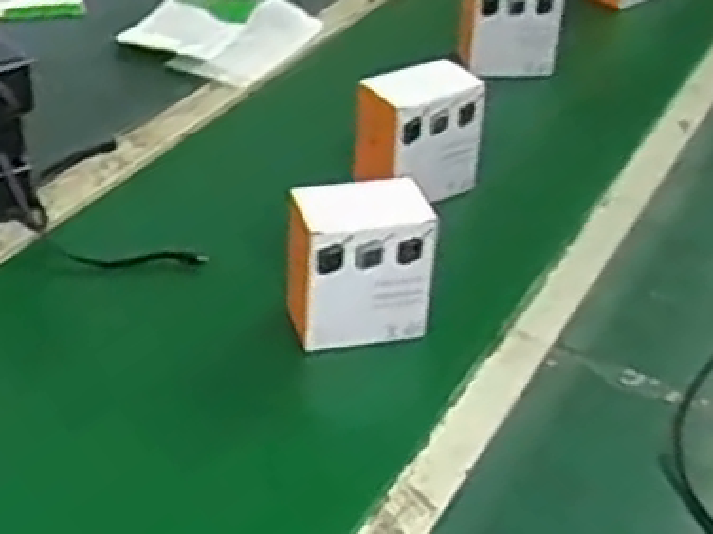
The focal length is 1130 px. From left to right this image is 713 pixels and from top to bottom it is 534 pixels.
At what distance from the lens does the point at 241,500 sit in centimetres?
105.4

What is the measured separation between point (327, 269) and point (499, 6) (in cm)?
53.5

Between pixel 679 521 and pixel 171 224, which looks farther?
pixel 171 224

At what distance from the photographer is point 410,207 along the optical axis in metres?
0.845

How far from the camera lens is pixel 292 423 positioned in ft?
3.296

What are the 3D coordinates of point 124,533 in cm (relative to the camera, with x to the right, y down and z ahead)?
(-22.2, 25.4, 108.2)

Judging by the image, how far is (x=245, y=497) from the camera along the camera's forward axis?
1052 millimetres

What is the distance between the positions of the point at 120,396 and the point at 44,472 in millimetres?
114

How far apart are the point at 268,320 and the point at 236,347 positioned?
1.75 inches

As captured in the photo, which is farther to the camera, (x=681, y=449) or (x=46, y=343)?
(x=46, y=343)

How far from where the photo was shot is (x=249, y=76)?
1.311 m

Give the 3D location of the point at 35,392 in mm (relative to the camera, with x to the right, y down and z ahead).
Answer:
(-297, 117, 1047)

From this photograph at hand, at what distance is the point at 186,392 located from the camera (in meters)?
1.020

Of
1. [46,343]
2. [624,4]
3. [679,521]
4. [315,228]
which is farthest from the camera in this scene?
[624,4]

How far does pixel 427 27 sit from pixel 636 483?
0.625m

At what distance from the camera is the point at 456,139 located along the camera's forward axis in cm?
102.6

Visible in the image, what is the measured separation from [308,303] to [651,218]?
344 millimetres

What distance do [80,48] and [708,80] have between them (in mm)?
716

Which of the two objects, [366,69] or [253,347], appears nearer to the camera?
[253,347]

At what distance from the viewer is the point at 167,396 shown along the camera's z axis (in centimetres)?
102.7

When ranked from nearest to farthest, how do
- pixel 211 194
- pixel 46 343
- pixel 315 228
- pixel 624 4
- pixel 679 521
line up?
pixel 679 521
pixel 315 228
pixel 211 194
pixel 46 343
pixel 624 4

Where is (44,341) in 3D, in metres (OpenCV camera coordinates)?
(-0.282, 0.068, 1.024)

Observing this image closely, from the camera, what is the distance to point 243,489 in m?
1.049
